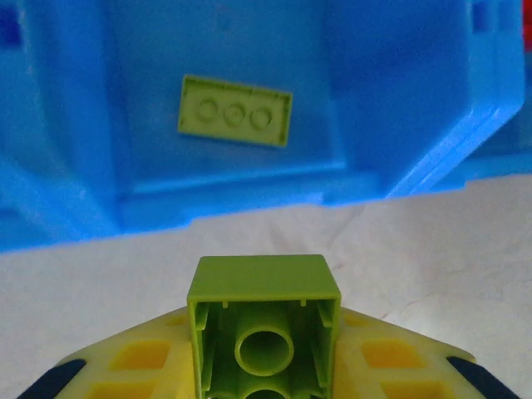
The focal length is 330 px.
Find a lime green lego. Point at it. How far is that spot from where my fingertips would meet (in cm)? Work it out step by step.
Where the fingertips would meet: at (264, 324), depth ≈ 9.3 cm
Lime green lego: at (219, 110), depth ≈ 19.1 cm
Forward = object depth − fingertip depth = 19.1 − 9.3 = 9.8 cm
Right of the fingertips ≈ -2.5 cm
Down from the fingertips ≈ -8.8 cm
Distance = √(forward² + right² + down²) = √(9.8² + (-2.5)² + (-8.8)²) = 13.4 cm
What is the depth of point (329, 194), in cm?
16.3
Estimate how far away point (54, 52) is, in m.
0.104
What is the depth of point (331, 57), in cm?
20.1
